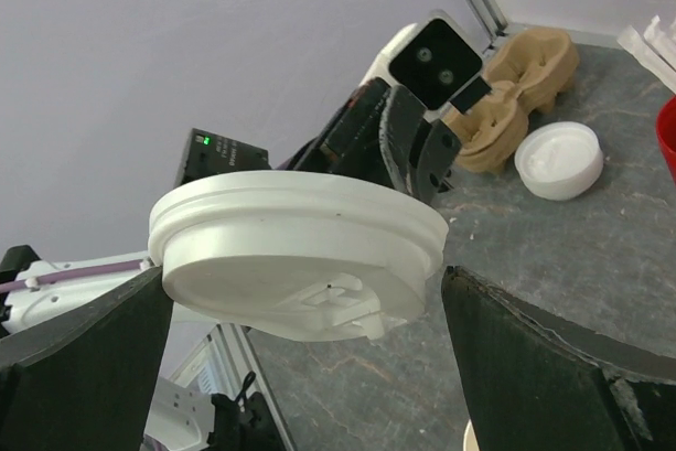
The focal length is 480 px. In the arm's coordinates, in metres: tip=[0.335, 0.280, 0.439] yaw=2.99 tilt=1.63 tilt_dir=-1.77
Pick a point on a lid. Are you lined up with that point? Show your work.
Lid: pixel (299, 254)
Spot straight below the gripper: (306, 275)
Error right in the picture ≈ 0.018 m
Error up in the picture ≈ -0.016 m (measured in the arm's xy plane; from this camera angle, the point appears above the landing spot)
Picture right, in the arm's axes = (cos(yaw), sin(yaw)) = (cos(2.99), sin(2.99)) = (-0.989, 0.151)
Picture up, in the arm's axes = (-sin(yaw), cos(yaw)) = (-0.151, -0.989)
Move = error right × picture right + error up × picture up = 0.018 × (-0.989, 0.151) + (-0.016) × (-0.151, -0.989) = (-0.015, 0.019) m
Target = tip + move = (0.335, 0.280) + (-0.015, 0.019) = (0.320, 0.299) m
Distance to move = √((-0.015)² + 0.019²) = 0.024 m
Lined up (within 0.02 m)? 0.024 ≥ 0.02, so no
